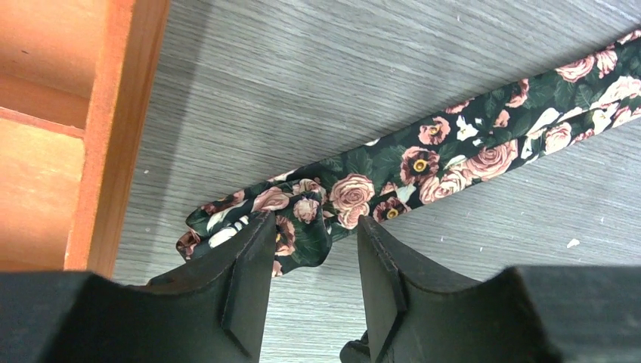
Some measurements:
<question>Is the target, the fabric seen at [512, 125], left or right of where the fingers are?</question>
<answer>Going by the photo, right.</answer>
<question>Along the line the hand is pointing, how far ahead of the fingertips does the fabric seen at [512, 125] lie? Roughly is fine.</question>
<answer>Roughly 6 centimetres ahead of the tips.</answer>
